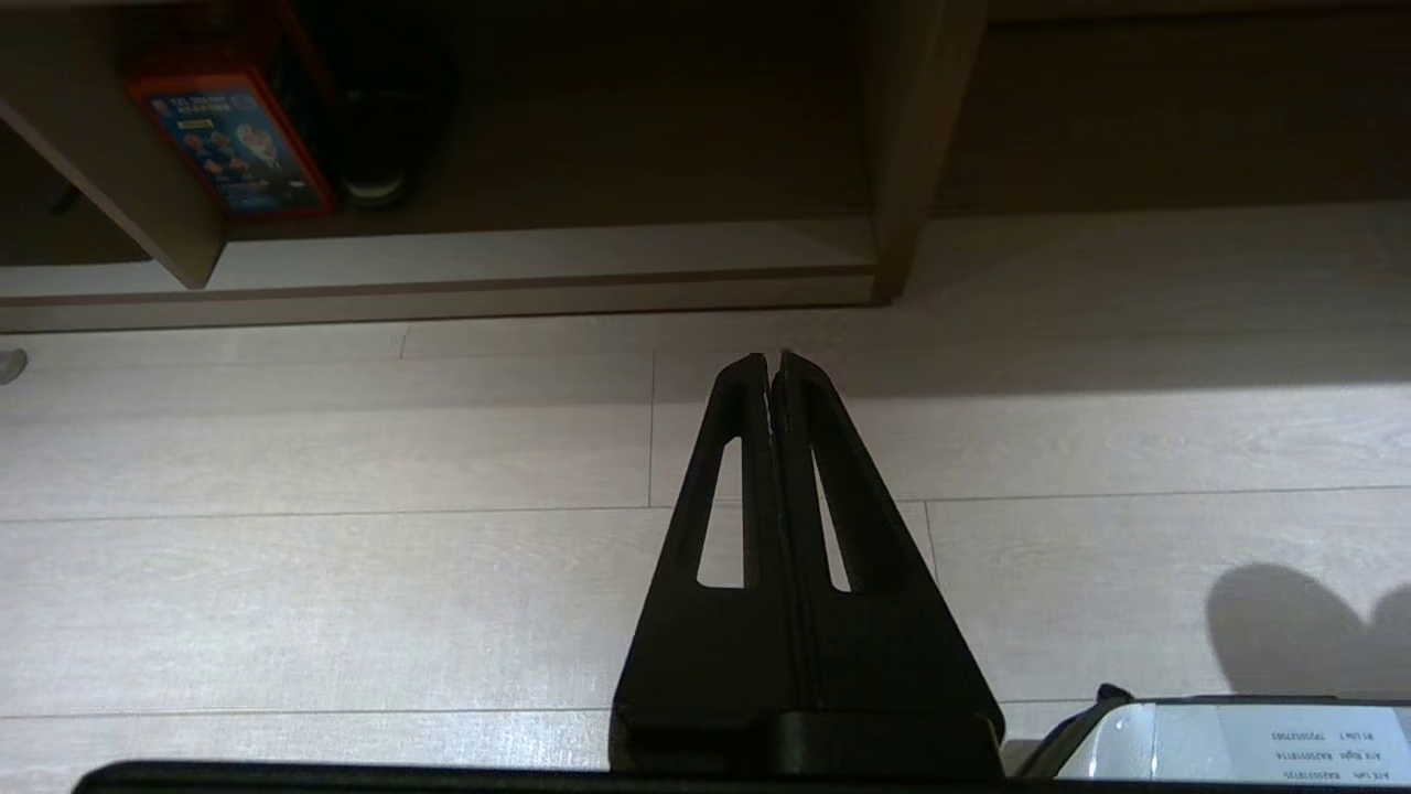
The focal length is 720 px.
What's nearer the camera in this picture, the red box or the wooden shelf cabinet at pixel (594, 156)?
the red box
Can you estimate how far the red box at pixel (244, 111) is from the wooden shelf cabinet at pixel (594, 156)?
approx. 37.7 centimetres
